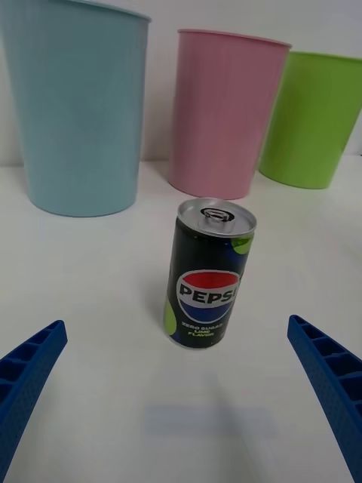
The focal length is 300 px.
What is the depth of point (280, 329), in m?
0.256
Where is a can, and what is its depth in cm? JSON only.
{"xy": [210, 250], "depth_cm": 17.9}
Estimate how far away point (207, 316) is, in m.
0.208
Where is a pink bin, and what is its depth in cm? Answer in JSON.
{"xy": [224, 99], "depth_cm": 40.3}
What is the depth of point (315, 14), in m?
0.569
